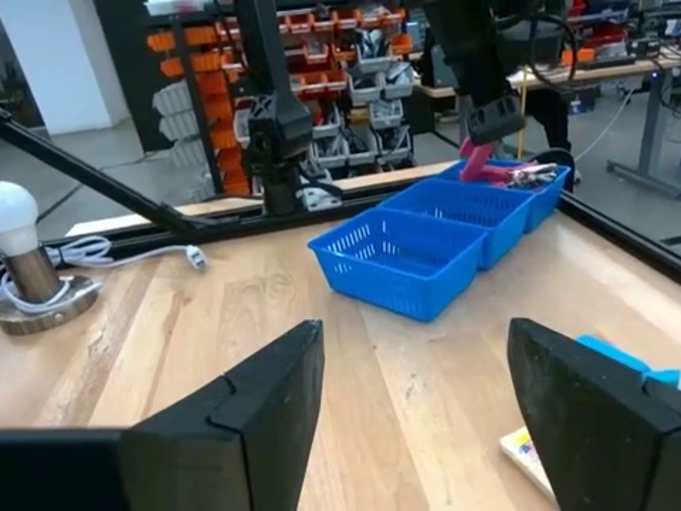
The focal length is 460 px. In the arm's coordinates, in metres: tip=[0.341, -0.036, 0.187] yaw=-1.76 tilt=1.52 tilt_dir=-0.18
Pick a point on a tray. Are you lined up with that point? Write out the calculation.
Tray: pixel (440, 234)
Going straight down, the gripper lands: below the picture
Error right in the picture ≈ 0.045 m
Error up in the picture ≈ 0.358 m
Picture right, in the arm's axes = (cos(yaw), sin(yaw)) = (cos(-1.76), sin(-1.76)) = (-0.188, -0.982)
Picture up, in the arm's axes = (-sin(yaw), cos(yaw)) = (0.982, -0.188)
Move = error right · picture right + error up · picture up = 0.045 · (-0.188, -0.982) + 0.358 · (0.982, -0.188) = (0.343, -0.111) m
Target = tip + move = (0.341, -0.036) + (0.343, -0.111) = (0.684, -0.147) m
Length of the move = √(0.343² + (-0.111)²) = 0.361 m
Lined up (within 0.02 m)? 0.361 ≥ 0.02, so no
